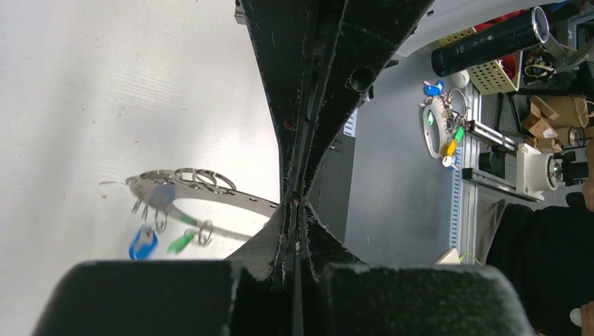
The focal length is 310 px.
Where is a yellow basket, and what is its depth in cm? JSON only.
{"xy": [489, 78], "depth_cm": 78.2}
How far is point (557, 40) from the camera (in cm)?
275.2
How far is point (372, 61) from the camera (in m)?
0.095
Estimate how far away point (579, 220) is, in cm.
87.1
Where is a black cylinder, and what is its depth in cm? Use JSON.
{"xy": [516, 34], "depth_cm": 58.4}
